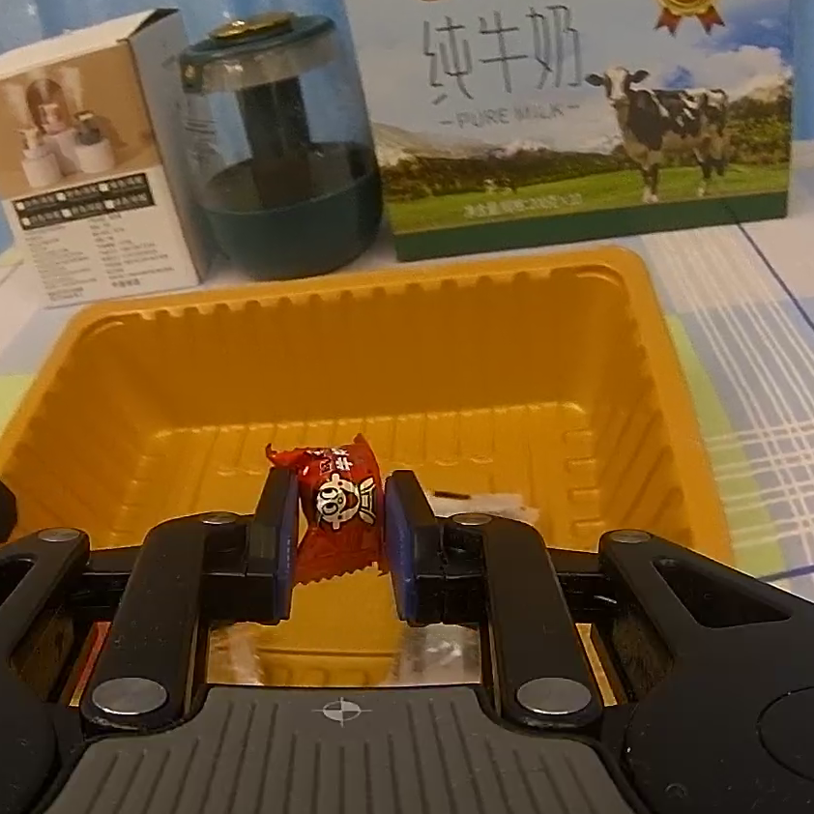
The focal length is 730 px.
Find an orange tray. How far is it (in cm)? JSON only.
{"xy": [533, 376], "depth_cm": 31.8}
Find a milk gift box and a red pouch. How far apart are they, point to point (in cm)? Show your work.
Milk gift box: pixel (592, 74), depth ≈ 39.5 cm
Red pouch: pixel (339, 480), depth ≈ 13.5 cm
Gap in the image plane ≈ 22.9 cm
Depth gap = 39.5 - 13.5 = 26.0 cm
Total distance = √(gap in the image plane² + depth gap²) = √(22.9² + 26.0²) = 34.6 cm
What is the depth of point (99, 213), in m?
0.49
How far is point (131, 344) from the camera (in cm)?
34.9
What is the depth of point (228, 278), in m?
0.51
